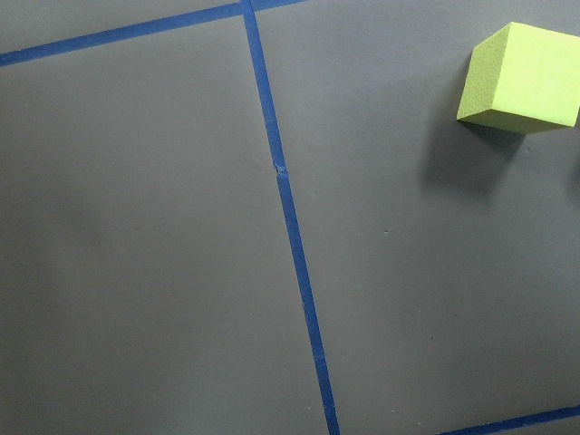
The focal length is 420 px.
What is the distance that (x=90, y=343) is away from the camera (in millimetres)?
365

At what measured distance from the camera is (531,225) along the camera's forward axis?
1.170 feet

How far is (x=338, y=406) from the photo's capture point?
0.37m

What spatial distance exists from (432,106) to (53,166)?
0.32m

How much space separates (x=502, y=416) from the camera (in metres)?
0.37

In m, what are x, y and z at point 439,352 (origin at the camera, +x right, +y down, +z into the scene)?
(0.130, 0.116, 0.368)

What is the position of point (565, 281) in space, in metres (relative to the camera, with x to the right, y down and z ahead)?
(0.237, 0.053, 0.362)

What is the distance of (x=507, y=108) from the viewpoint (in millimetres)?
288

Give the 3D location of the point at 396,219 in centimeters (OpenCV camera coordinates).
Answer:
(8.9, 0.0, 35.6)

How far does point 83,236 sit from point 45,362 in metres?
0.12

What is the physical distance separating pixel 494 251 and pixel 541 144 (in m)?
0.10

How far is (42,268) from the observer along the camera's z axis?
0.36m

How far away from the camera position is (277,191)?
0.35m

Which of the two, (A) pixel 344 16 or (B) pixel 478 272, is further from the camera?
(B) pixel 478 272

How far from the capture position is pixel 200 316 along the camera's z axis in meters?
0.36

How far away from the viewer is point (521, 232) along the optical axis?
1.172 ft

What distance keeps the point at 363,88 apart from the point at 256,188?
0.395 feet

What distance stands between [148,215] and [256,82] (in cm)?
14.3

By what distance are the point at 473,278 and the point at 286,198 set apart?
17.4 cm
